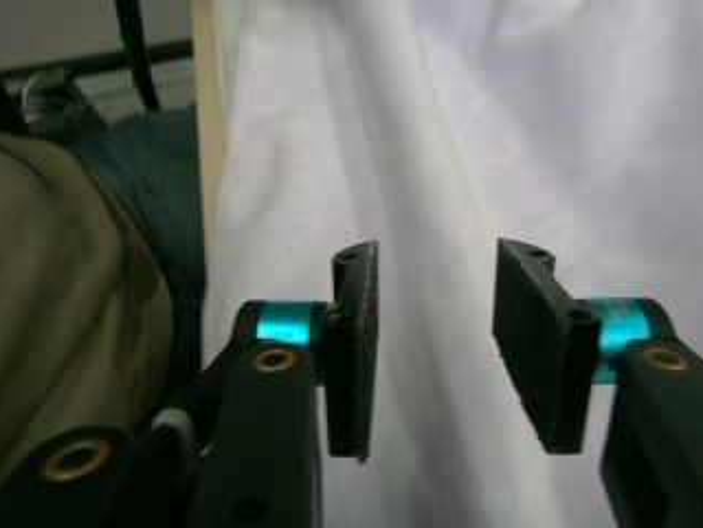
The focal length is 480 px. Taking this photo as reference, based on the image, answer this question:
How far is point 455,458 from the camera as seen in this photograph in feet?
0.449

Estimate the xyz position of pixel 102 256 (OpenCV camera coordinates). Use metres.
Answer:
(-0.139, -0.004, 0.278)

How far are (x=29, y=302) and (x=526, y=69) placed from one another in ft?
0.867

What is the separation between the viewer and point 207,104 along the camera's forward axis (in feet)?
0.788

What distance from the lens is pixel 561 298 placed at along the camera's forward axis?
0.253 ft

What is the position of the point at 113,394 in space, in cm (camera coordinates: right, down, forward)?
(-12.0, 6.6, 25.0)

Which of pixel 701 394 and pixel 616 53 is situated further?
pixel 616 53

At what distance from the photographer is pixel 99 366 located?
9.94 inches

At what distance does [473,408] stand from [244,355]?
9.6cm

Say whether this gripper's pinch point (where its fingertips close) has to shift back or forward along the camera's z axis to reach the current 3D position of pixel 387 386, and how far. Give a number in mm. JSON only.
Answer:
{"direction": "forward", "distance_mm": 41}

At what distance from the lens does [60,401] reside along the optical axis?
0.239m

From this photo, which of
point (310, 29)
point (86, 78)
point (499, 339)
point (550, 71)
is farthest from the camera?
point (86, 78)

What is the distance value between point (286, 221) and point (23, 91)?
112.9cm

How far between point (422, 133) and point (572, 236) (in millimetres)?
72

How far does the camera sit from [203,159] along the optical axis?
0.221m

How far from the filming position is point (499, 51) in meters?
0.232

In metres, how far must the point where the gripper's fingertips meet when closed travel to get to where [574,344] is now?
0.045

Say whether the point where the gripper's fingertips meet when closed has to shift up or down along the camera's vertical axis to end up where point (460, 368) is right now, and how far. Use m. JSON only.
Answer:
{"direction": "down", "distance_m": 0.027}

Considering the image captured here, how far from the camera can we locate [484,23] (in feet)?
0.793

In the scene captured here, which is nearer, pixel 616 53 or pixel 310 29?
pixel 616 53

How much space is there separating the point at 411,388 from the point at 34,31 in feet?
5.355

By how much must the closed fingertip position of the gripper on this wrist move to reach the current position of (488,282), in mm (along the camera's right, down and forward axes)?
(31, 0, 55)

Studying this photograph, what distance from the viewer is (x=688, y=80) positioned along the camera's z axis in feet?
0.678

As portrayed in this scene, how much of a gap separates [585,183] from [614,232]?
25 millimetres

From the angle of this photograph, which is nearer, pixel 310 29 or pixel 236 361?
pixel 236 361

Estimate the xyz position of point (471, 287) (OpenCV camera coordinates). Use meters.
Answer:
(0.042, 0.008, 0.166)

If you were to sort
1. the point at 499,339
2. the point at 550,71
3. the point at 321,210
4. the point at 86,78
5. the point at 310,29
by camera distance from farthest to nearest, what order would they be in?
1. the point at 86,78
2. the point at 310,29
3. the point at 550,71
4. the point at 321,210
5. the point at 499,339
